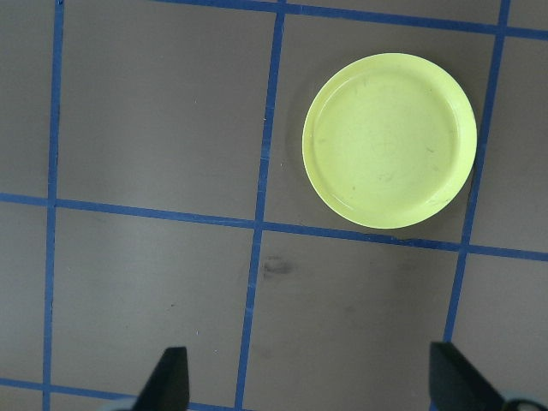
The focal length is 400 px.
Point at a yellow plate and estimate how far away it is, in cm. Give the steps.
Pixel: (389, 134)
Edges: (326, 203), (452, 78)
Apparent span = √((452 − 326)² + (203 − 78)²) = 177 px
True span ≈ 18.5 cm
Depth = focal length × true span / apparent span = 400 × 18.5 / 177 = 41.8 cm
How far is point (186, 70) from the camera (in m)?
0.436
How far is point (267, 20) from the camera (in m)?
0.426
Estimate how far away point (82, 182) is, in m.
0.459
